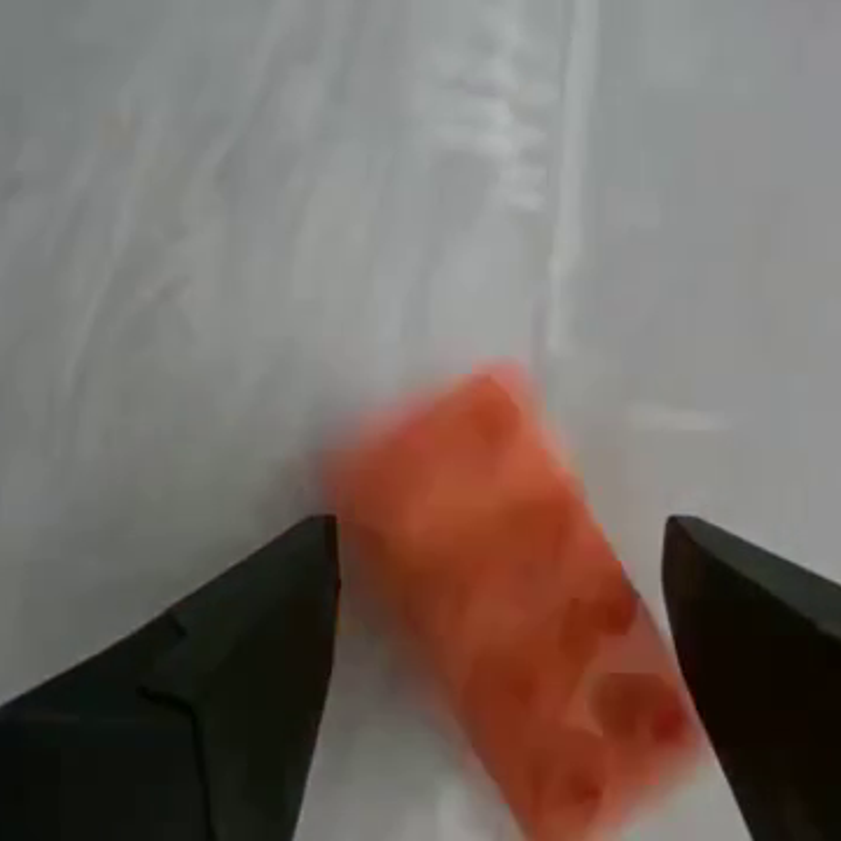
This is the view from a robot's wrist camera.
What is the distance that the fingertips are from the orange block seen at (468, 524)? 0.7 centimetres
